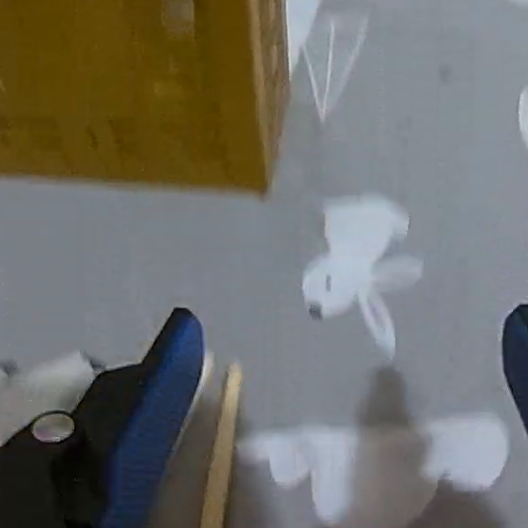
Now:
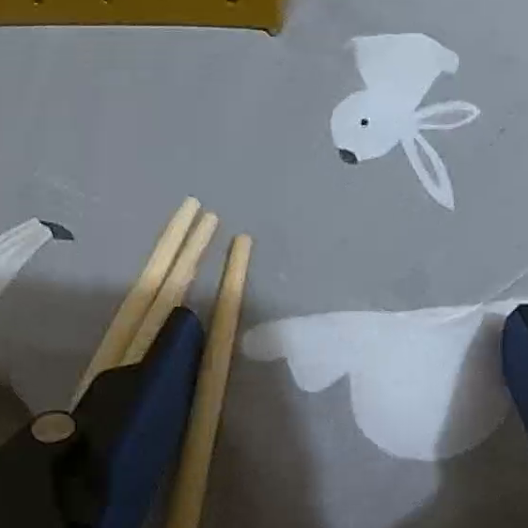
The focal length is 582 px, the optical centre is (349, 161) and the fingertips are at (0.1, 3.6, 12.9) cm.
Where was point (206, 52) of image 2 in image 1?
[206, 215]
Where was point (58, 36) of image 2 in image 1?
[85, 195]
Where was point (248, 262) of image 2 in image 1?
[240, 384]
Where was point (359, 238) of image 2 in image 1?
[321, 373]
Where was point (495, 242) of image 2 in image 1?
[428, 377]
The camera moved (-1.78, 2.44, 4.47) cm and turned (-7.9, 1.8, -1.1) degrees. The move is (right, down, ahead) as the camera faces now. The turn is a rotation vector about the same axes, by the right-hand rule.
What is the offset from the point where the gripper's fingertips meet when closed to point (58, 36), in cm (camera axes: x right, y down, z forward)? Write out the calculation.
Same point in image 1: (85, 195)
Lens distortion: too large to triangulate
Estimated depth ≈ 18.3 cm
Right of the camera ≈ -10.2 cm
Down from the camera ≈ -4.4 cm
From the fingertips = (right, down, depth) - fingertips = (-10.2, -4.4, 18.3) - (0.1, 3.6, 12.9) = (-10.3, -8.0, 5.4) cm
Between the fingers? no
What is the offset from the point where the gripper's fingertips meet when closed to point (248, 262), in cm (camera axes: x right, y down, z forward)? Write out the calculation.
Same point in image 1: (240, 384)
Lens distortion: too large to triangulate
Estimated depth ≈ 13.2 cm
Right of the camera = (x - centre x) * depth / focal length = (248 - 349) * 13.2 / 582 = -2.3 cm
Down from the camera = (y - centre y) * depth / focal length = (262 - 161) * 13.2 / 582 = 2.3 cm
From the fingertips = (right, down, depth) - fingertips = (-2.3, 2.3, 13.2) - (0.1, 3.6, 12.9) = (-2.4, -1.3, 0.3) cm
Between the fingers? maybe
